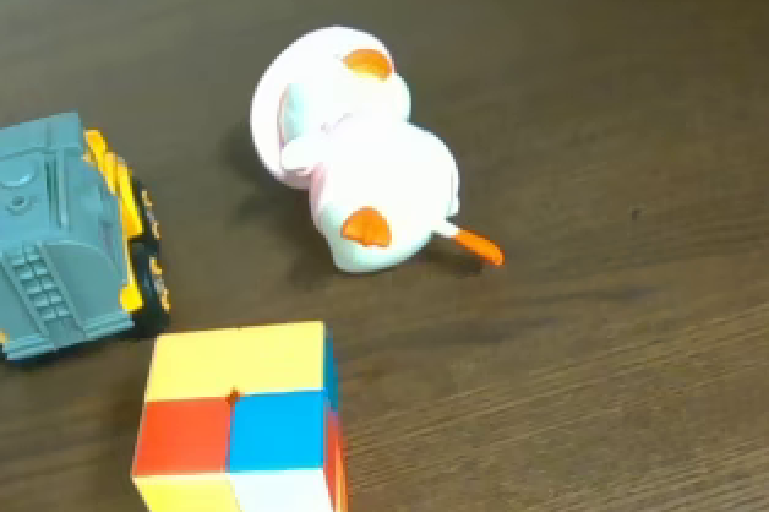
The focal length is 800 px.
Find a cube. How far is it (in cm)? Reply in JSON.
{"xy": [236, 466], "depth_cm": 19.9}
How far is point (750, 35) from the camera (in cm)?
36.7
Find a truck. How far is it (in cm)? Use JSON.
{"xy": [57, 233], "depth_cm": 25.3}
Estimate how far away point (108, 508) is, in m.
0.26
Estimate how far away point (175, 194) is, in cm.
35.8
